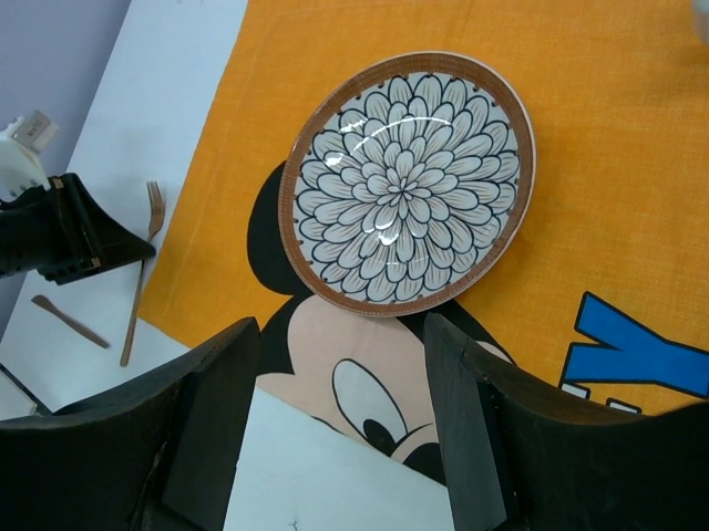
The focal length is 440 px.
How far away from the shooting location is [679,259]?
0.819ft

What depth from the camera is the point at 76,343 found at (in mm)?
537

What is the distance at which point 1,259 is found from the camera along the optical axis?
360mm

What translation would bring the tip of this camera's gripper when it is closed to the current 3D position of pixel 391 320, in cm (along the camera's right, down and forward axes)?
(3.2, 2.0, 18.5)

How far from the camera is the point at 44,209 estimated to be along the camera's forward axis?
1.310 ft

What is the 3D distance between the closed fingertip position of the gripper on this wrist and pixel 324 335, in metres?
0.217

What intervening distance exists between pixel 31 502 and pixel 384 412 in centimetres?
28.8

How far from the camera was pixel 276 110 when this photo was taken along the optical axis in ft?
1.462

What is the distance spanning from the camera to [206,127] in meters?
0.499

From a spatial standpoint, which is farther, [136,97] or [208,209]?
[136,97]

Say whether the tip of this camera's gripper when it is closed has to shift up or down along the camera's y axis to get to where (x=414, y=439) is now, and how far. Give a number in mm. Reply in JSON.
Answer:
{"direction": "down", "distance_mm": 101}

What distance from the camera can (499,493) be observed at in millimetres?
74

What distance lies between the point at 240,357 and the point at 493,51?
12.65 inches

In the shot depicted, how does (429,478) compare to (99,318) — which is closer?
(429,478)

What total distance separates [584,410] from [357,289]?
0.266 meters

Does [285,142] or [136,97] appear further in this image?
[136,97]

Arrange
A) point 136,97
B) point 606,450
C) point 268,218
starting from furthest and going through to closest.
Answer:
point 136,97, point 268,218, point 606,450

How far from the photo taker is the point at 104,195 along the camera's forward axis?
1.894 feet

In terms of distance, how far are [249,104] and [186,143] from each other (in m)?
0.100

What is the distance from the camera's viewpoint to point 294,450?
1.158 ft

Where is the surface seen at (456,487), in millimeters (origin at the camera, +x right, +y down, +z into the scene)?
(24, 53, 105)

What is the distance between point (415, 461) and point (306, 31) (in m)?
0.419

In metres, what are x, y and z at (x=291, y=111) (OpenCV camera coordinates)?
(-0.064, -0.157, 0.434)

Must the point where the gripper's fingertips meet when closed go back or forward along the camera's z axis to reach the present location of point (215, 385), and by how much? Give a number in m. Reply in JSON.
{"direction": "back", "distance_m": 0.046}

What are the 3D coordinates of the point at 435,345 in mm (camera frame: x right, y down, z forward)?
(24, 23, 131)

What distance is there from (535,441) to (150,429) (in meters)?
0.060

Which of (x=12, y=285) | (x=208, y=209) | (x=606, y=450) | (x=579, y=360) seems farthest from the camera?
(x=12, y=285)
